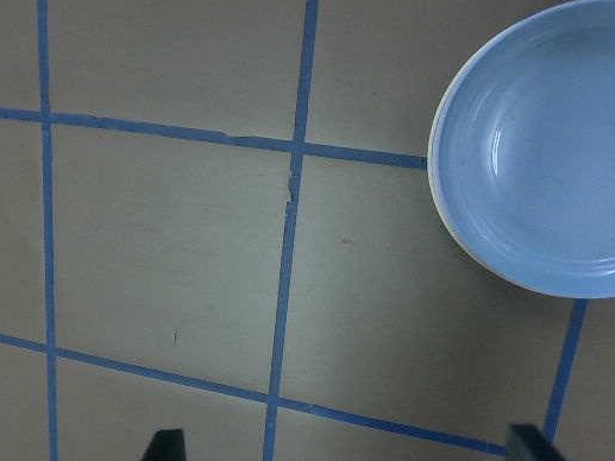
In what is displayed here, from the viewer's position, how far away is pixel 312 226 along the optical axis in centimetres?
47.5

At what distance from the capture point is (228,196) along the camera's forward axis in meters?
0.485

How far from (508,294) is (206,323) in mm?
271

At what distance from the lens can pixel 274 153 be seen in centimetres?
46.8

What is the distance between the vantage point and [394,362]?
1.592 feet

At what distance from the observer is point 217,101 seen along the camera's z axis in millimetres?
469

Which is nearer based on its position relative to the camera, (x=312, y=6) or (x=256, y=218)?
(x=312, y=6)

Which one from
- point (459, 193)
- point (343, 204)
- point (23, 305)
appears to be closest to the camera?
point (459, 193)

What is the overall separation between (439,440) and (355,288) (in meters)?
0.158

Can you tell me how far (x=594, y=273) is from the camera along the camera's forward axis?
41.2 centimetres

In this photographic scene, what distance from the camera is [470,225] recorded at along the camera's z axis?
42.7cm

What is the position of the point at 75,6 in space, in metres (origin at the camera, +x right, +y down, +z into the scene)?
(-0.201, -0.195, 0.481)

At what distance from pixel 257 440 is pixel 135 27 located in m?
0.396

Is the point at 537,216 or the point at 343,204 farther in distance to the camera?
the point at 343,204

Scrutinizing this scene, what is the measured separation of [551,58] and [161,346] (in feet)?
1.374

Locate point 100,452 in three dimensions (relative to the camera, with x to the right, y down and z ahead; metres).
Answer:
(-0.223, 0.239, 0.585)

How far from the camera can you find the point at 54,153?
517 millimetres

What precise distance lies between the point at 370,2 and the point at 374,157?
0.117 m

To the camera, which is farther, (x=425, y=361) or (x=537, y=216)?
(x=425, y=361)

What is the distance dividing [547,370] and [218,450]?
1.054ft

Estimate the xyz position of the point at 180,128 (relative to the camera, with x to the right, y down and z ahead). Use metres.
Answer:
(-0.111, -0.089, 0.482)

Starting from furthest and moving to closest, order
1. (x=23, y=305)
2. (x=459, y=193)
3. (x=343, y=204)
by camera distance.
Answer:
1. (x=23, y=305)
2. (x=343, y=204)
3. (x=459, y=193)

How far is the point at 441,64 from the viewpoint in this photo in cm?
42.4
